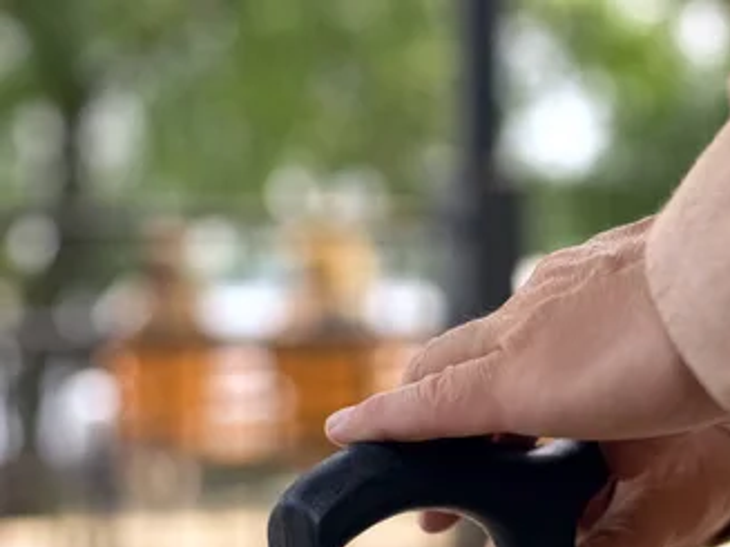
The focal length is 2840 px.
Query: Work out how far the curved cane grip is from the camera's viewpoint. Measure in mm. Answer in a sentence.
Result: The distance between the lens and the curved cane grip is 1126 mm.
